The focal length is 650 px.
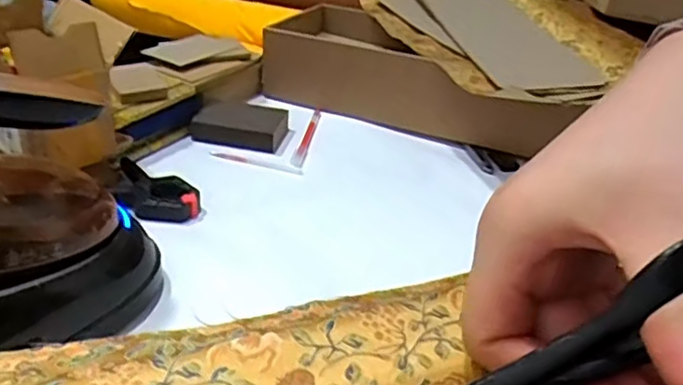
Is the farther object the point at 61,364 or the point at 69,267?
the point at 69,267

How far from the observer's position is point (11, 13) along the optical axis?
61.6 centimetres

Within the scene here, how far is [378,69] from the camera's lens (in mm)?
755

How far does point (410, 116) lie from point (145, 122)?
300 millimetres

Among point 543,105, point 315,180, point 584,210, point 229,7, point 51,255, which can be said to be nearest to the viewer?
point 584,210

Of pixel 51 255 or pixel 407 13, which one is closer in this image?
pixel 51 255

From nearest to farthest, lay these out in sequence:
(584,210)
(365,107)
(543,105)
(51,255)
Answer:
(584,210) → (51,255) → (543,105) → (365,107)

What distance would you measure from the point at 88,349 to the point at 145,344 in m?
0.020

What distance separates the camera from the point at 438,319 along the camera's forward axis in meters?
0.252

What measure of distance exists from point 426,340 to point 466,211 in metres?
0.407

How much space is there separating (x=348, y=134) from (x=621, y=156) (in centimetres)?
56.1

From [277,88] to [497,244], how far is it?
0.668 metres

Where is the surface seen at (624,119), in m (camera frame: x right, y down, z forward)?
(0.094, -0.024, 0.215)

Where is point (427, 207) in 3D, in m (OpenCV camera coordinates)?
(0.087, 0.015, 0.654)

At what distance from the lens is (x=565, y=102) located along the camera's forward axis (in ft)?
2.030

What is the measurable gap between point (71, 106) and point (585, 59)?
0.540m

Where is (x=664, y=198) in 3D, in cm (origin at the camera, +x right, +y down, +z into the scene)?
(9.6, 0.2, 19.4)

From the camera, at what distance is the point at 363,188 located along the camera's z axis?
67.7 cm

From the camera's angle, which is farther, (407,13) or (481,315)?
(407,13)

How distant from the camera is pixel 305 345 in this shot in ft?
0.771

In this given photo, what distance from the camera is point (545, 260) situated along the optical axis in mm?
211

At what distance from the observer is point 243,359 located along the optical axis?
0.745 ft

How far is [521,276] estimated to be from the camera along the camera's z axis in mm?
213
